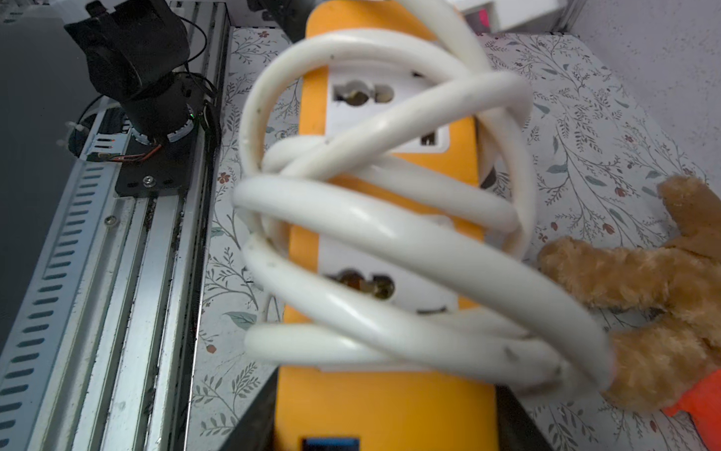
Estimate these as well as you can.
How far is pixel 1,73 from me, looking through this camera? In meters, please. No need to be exact. Tell me briefly.

Somewhere near 0.47 meters.

Is the camera more than 0.05 meters away from pixel 278,287? (Y/N)

Y

Which has the lower depth value, pixel 367,426 or pixel 90,172? Tell me briefly.

Should be pixel 367,426.

Length of the straight line joining pixel 445,448 and pixel 278,148? In meters, please. No need to be exact. Tell me briefly.

Straight line: 0.07 meters.

Camera distance of pixel 605,373? In meters, please. No need to be exact. Tell me briefly.

0.06 meters, roughly.

